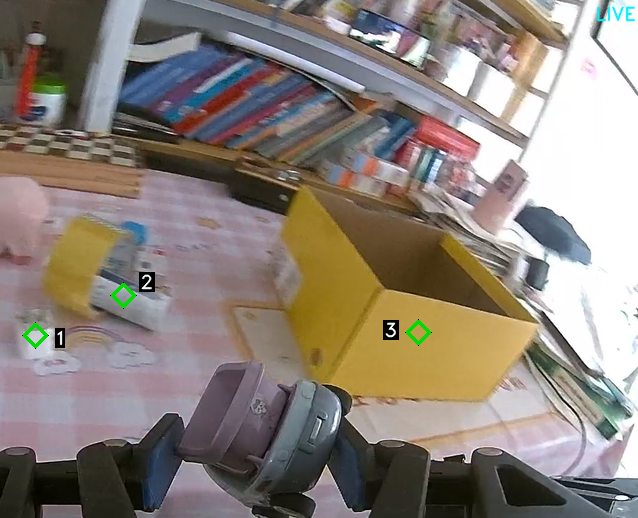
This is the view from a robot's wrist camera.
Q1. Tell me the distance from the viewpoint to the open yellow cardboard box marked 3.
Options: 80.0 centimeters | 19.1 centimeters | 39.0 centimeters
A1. 39.0 centimeters

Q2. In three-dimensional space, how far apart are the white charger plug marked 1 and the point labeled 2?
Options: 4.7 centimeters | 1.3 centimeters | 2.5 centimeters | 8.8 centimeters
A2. 8.8 centimeters

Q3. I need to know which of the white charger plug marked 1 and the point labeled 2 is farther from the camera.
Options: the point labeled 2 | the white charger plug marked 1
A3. the point labeled 2

